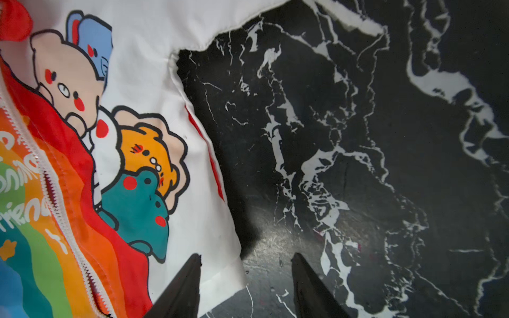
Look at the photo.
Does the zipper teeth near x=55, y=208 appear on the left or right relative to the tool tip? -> left
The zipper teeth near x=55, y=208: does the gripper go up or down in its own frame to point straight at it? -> Down
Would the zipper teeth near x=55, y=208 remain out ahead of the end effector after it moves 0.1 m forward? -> No
